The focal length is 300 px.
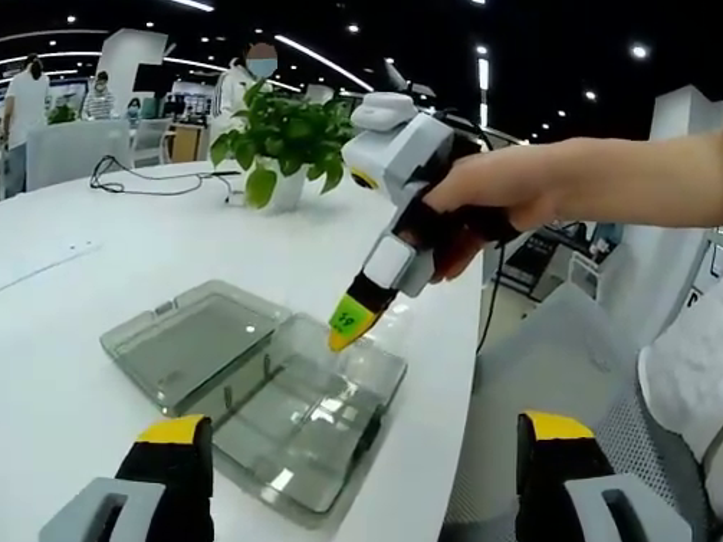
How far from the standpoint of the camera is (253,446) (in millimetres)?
188

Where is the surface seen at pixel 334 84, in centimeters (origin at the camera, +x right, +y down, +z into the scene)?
(-51.4, -355.9, 496.6)

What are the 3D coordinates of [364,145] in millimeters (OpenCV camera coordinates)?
(2, -90, 206)

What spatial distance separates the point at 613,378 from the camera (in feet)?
0.561

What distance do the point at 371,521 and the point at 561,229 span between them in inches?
125.72

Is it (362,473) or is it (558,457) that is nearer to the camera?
(558,457)

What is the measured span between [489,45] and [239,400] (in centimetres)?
461.7

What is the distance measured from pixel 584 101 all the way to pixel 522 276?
313.5 cm

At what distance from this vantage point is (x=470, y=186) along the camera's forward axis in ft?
0.569

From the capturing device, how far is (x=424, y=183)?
190 millimetres

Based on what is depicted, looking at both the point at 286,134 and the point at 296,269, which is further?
the point at 286,134

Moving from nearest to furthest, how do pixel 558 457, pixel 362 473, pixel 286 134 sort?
pixel 558 457 < pixel 362 473 < pixel 286 134

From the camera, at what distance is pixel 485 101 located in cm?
445.9

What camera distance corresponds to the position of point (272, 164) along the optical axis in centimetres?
61.9

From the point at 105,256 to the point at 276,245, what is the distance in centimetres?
30.3

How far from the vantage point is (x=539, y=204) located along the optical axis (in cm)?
17.7

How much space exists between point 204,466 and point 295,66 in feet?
20.182

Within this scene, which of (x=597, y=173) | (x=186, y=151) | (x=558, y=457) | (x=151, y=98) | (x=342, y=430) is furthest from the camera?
(x=186, y=151)

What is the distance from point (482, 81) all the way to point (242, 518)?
5371mm

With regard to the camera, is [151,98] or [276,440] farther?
[151,98]

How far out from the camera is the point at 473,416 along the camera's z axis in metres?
0.291

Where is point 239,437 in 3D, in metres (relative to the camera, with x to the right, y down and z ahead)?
(-0.093, 0.125, 0.190)

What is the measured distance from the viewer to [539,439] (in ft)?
0.250
